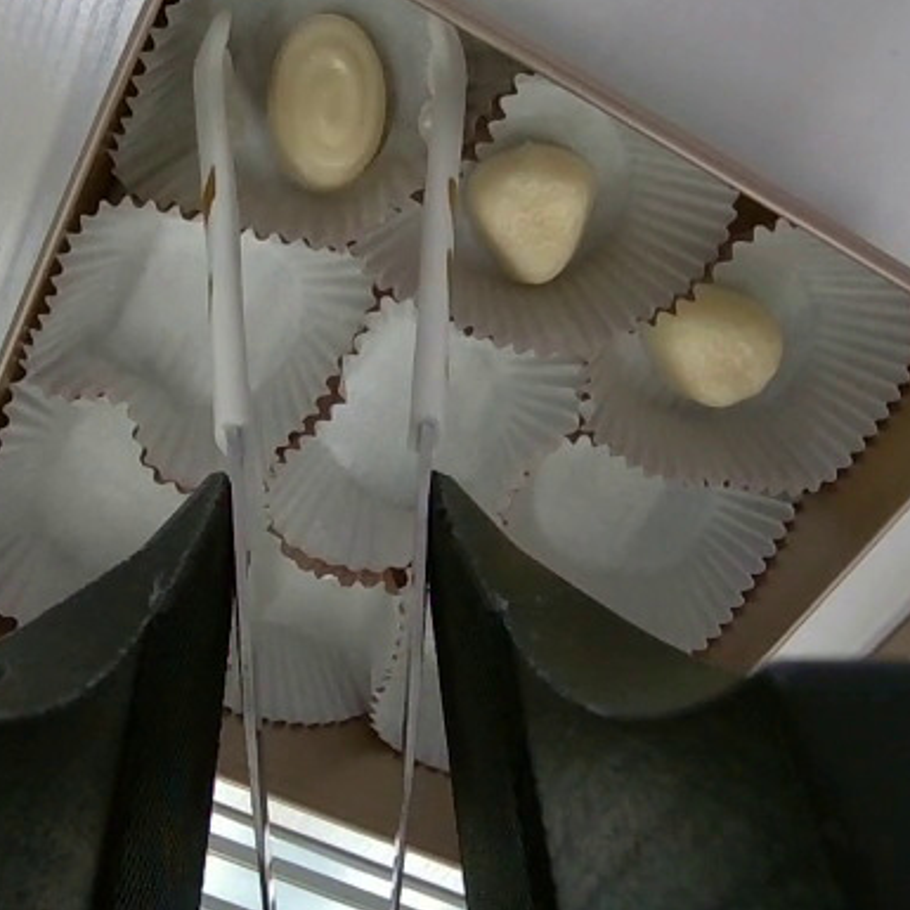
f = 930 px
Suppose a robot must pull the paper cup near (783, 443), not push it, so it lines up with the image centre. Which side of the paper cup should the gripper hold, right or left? left
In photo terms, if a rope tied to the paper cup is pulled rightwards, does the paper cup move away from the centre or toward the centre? away from the centre
